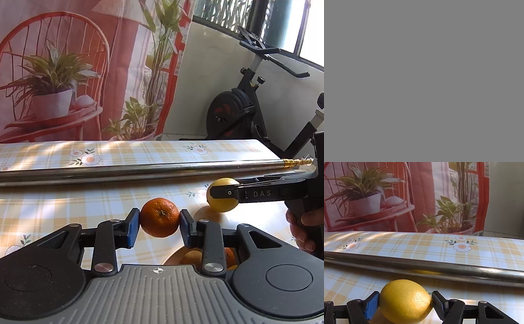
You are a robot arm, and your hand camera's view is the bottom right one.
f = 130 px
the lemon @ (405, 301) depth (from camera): 10.7 cm
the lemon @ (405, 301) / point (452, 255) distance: 16.6 cm
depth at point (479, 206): 75.1 cm
